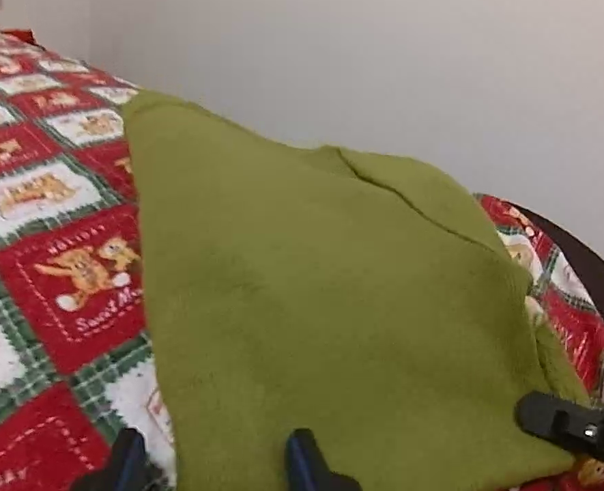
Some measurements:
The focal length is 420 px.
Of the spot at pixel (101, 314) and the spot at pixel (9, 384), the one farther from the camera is the spot at pixel (101, 314).
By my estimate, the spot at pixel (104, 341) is 157 mm from the camera.
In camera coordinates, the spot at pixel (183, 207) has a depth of 166 mm.
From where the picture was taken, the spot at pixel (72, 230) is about 211 mm away.
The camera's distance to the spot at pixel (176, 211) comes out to 164 mm.
